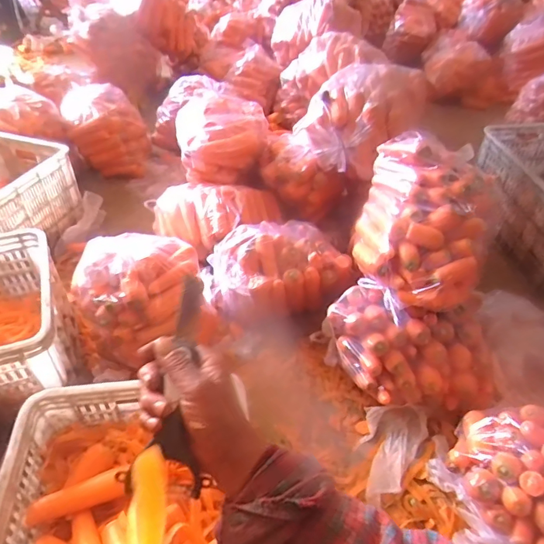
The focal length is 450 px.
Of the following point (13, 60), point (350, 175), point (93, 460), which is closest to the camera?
point (93, 460)

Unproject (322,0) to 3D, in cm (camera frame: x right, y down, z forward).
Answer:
(20.4, -109.3, 180.2)

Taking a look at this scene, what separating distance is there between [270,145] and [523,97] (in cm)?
150.6

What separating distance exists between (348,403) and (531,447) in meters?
0.36

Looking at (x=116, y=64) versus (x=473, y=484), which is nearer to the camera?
(x=473, y=484)

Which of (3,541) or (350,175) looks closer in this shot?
(3,541)

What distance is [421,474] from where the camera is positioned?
0.89 m

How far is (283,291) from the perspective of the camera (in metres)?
1.03

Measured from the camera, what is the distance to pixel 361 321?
0.93 m

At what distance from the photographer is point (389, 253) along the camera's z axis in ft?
2.98

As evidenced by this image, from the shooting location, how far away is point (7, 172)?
138.8cm

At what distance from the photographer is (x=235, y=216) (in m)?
1.16

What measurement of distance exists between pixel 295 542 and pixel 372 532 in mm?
61

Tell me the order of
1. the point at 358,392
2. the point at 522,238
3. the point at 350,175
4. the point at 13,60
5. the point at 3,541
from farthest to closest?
the point at 13,60 → the point at 522,238 → the point at 350,175 → the point at 358,392 → the point at 3,541

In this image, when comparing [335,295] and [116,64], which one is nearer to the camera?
[335,295]

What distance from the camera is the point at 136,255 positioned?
89.9 cm

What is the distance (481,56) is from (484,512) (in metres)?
2.28

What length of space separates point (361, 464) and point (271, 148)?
0.90 metres

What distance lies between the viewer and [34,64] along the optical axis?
2395 millimetres

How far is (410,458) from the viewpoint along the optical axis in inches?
35.42

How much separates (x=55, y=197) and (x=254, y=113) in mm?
624

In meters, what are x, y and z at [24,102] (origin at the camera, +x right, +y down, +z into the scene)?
(-0.761, -0.522, 1.373)

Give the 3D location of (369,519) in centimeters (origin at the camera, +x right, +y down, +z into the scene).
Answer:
(7.7, 19.4, 35.1)
